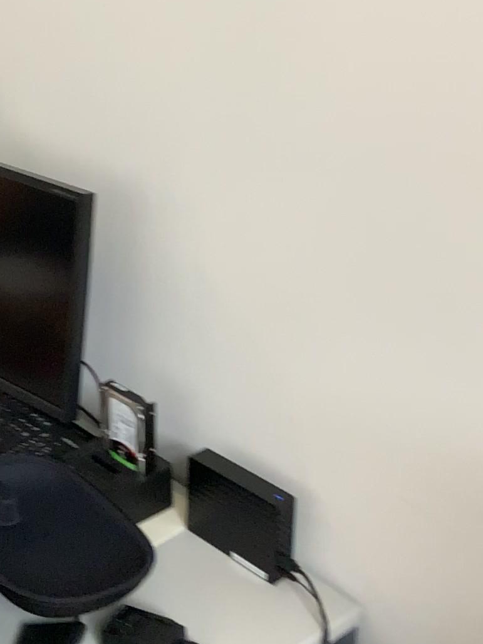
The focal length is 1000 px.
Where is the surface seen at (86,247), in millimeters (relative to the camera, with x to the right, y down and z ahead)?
(-255, -123, 1634)

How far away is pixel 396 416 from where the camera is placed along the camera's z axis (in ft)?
4.01

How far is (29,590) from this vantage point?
1.30 metres

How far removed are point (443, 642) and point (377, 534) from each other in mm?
147

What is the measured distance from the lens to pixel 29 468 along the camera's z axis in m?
1.47

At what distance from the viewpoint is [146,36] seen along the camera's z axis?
1.40 metres

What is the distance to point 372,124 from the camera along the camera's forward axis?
113 cm

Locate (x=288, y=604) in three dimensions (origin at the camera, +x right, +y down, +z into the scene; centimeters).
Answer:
(6, 37, 134)

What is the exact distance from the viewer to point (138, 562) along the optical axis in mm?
1349

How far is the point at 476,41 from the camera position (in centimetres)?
100

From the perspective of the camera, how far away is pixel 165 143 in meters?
1.43

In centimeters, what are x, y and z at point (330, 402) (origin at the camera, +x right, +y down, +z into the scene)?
(11, 10, 130)

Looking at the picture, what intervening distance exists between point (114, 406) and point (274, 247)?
1.31 ft

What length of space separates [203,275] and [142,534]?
0.37 m

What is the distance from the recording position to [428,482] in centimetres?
121
